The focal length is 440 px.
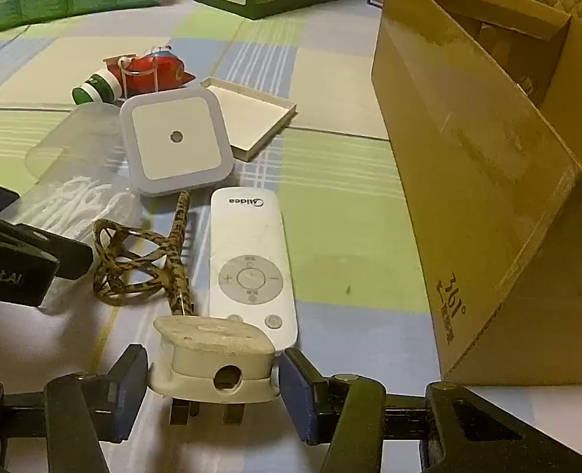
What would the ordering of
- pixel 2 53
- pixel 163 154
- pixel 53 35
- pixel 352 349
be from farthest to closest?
pixel 53 35 > pixel 2 53 > pixel 163 154 > pixel 352 349

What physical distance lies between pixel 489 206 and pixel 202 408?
0.150 meters

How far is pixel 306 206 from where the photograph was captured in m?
0.290

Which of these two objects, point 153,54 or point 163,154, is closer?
point 163,154

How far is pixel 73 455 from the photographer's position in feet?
0.196

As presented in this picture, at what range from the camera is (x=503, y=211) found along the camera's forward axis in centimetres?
16.7

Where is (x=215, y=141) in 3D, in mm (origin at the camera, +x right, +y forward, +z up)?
(-46, 273, 59)

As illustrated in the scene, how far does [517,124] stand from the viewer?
0.507ft

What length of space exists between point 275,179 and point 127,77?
0.162 m

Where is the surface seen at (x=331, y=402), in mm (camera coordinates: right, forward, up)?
(10, 99, -38)

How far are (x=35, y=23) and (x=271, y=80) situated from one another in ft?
1.195

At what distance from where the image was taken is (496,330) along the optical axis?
17.4cm

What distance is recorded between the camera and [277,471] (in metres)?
0.167

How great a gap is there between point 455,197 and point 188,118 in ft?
0.538

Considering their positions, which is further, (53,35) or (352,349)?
(53,35)

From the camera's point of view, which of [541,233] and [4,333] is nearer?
[541,233]

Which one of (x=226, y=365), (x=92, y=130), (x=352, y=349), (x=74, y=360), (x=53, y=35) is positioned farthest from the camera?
(x=53, y=35)

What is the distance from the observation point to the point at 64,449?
2.40 inches

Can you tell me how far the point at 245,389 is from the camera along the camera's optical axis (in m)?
0.128

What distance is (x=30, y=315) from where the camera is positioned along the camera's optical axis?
20.0 cm

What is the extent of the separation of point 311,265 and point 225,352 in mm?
133

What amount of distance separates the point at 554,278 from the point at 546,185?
0.038 metres

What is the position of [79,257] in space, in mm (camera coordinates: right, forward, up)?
(-91, 180, -9)
